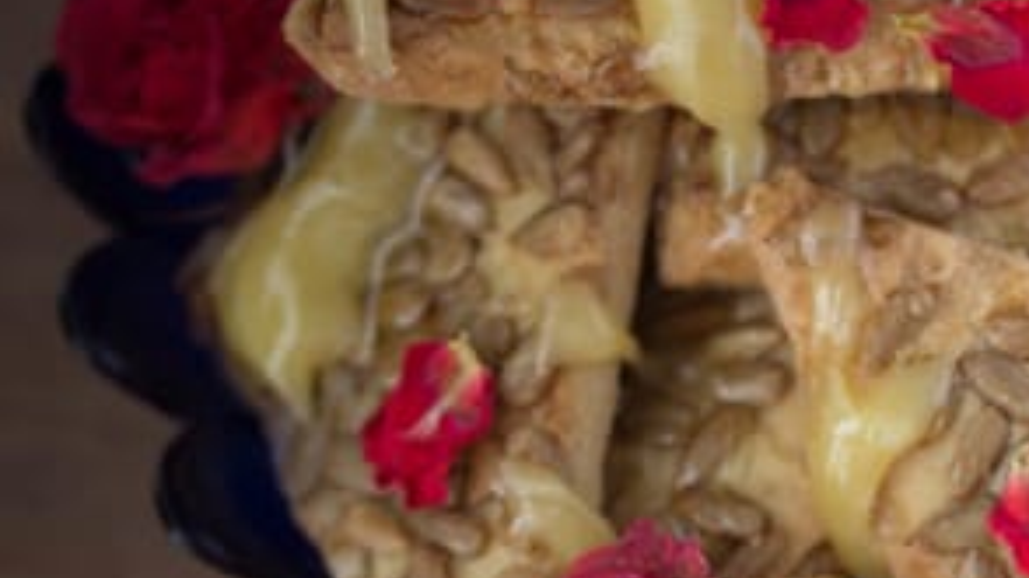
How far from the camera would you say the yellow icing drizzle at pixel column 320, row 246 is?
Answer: about 39.6 cm
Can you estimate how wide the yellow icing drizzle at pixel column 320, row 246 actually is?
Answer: about 1.4 cm
